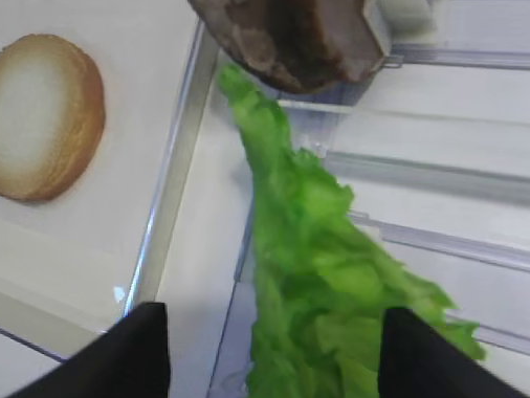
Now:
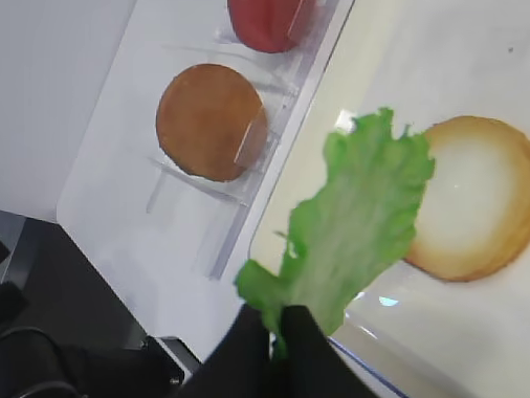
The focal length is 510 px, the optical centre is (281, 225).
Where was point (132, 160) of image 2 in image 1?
out of view
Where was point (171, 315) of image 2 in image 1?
out of view
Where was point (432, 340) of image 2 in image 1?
[29, 268]
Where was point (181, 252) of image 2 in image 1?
out of view
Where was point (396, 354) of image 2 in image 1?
[1, 293]
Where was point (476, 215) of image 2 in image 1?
[39, 128]
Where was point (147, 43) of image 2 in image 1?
out of view
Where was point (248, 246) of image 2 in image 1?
out of view
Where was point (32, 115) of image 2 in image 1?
out of view
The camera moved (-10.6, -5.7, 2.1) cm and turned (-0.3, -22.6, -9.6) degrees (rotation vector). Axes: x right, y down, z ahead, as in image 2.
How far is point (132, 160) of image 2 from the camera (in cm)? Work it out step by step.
In image 1: out of view, so can't triangulate
Depth ≈ 62.2 cm
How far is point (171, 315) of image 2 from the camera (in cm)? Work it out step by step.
In image 1: out of view, so can't triangulate
Depth ≈ 48.5 cm
